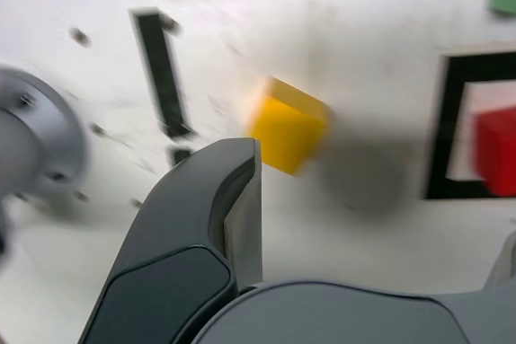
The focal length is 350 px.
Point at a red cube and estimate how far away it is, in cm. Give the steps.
Location: (505, 132)
Edge pixels: (506, 109), (506, 196)
Size in the image = 196 - 109 = 87 px
Real size ~ 5.4 cm
Depth = focal length * real size / size in the image = 350 * 5.4 / 87 = 21.7 cm
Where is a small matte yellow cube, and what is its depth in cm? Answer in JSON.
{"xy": [289, 125], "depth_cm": 20.1}
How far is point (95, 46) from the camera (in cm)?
23.3
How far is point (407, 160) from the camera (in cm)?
24.6
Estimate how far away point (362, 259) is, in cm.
29.9
